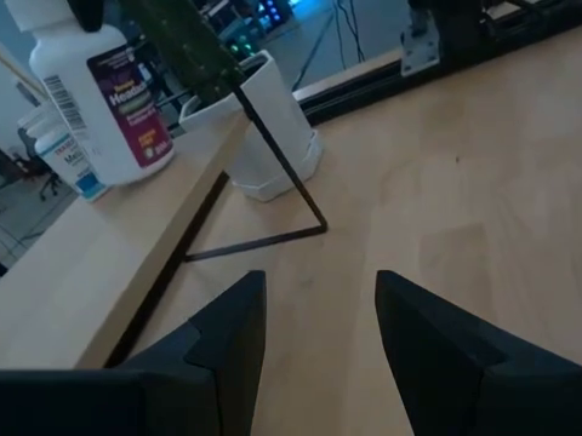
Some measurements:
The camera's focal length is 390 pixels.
Prompt: What's the difference between how far the point at [462, 121] is and how far the point at [169, 160] is from the camera?
A. 19.4 cm B. 10.1 cm
Response: B

Prompt: What's the difference between how far the point at [444, 72] is and how far the point at [201, 287] is from the camera?
A. 12.4 cm B. 8.0 cm C. 5.2 cm
Response: B

Prompt: What's the difference between how far the point at [133, 228] is and how far the point at [218, 411] is from the camera?
A. 18.8 cm B. 58.2 cm C. 33.1 cm D. 102.3 cm
Response: A

Prompt: Not the pixel distance, the real one: how far is the point at [444, 72] from the point at [462, 121]?
A. 13.1 cm B. 6.3 cm C. 18.9 cm D. 9.0 cm
Response: A

Prompt: Give the 3D distance separating the point at [133, 228] and the point at [41, 47].
A. 13.6 cm B. 26.0 cm
Response: A

